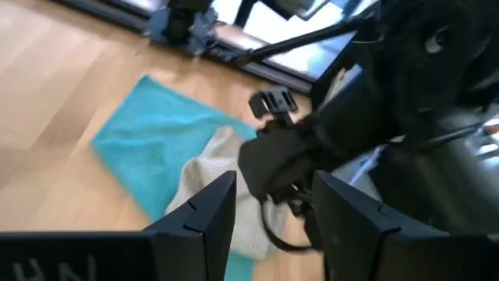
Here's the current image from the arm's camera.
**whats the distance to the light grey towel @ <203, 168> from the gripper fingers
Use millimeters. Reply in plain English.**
The separation between the fingertips and the light grey towel @ <203, 168> measures 326mm.

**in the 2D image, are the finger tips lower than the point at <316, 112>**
Yes.

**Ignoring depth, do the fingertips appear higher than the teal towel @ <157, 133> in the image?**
No.

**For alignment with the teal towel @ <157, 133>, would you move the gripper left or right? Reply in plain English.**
The side of the gripper that the teal towel @ <157, 133> is on is the left.

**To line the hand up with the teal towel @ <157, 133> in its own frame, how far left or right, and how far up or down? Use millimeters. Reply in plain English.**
To center the teal towel @ <157, 133> on the tool axis, the gripper moves 174mm to the left and 76mm down.

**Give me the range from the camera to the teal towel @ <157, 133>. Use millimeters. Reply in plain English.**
In this image, the depth of the teal towel @ <157, 133> is roughly 432mm.

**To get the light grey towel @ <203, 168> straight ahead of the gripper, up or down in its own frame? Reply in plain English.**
For pointing at the light grey towel @ <203, 168>, the required vertical shift in gripper coordinates is down.

